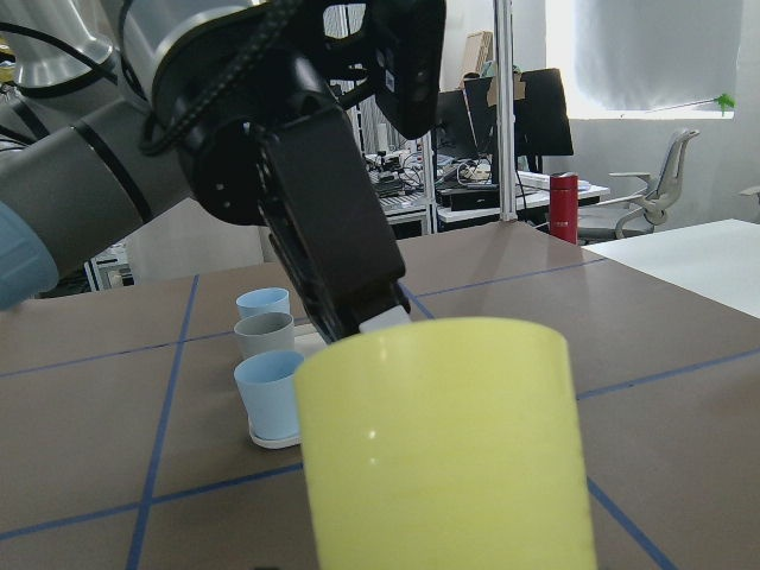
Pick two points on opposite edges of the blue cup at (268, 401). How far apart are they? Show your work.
True size: about 9.5 cm
Opposite edges: (268, 352), (268, 439)
Size in the image = 439 - 352 = 87 px
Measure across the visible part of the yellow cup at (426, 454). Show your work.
True size: about 8.6 cm
Opposite edges: (306, 468), (579, 437)
Size in the image = sqrt((579 - 306)^2 + (468 - 437)^2) = 275 px
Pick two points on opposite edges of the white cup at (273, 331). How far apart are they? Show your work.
True size: about 7.2 cm
Opposite edges: (237, 339), (294, 328)
Size in the image = sqrt((294 - 237)^2 + (339 - 328)^2) = 58 px
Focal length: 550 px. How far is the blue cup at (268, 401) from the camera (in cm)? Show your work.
Distance from the camera = focal length * true size / size in the image = 550 * 9.5 / 87 = 60.1 cm
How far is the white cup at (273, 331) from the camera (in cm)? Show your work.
Distance from the camera = focal length * true size / size in the image = 550 * 7.2 / 58 = 68.3 cm
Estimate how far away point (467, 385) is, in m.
0.154
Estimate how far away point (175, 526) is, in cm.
49.9
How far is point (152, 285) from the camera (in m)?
1.232
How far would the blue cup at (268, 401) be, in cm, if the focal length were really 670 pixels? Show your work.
Distance from the camera = focal length * true size / size in the image = 670 * 9.5 / 87 = 73.2 cm
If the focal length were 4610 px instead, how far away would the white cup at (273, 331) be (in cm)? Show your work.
Distance from the camera = focal length * true size / size in the image = 4610 * 7.2 / 58 = 572.3 cm
